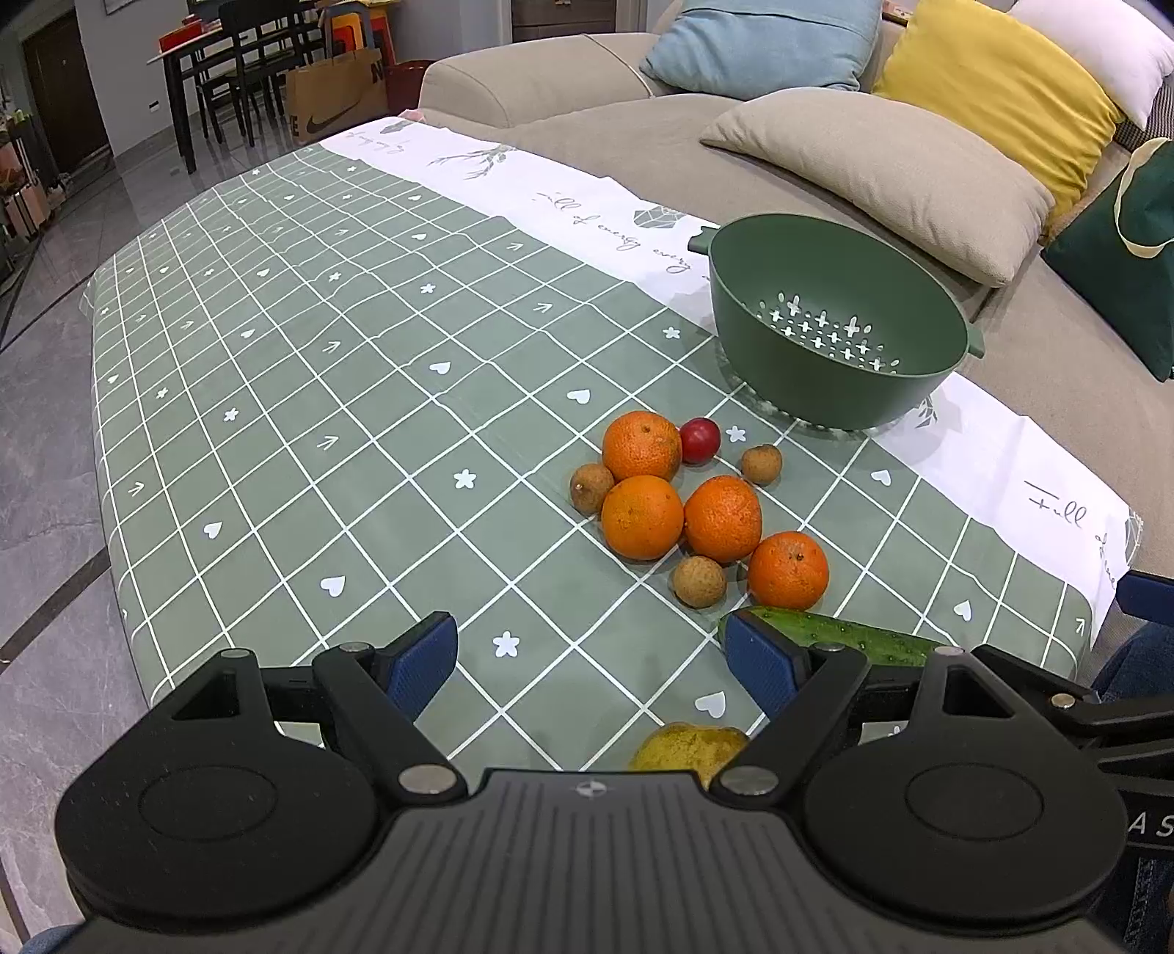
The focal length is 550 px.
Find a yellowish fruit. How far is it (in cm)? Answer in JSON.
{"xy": [698, 581], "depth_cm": 26.8}
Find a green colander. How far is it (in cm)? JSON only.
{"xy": [841, 332], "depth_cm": 41.9}
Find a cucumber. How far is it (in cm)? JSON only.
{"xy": [886, 647], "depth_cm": 23.1}
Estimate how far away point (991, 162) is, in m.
0.51
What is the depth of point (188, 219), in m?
0.59
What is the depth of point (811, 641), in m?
0.23
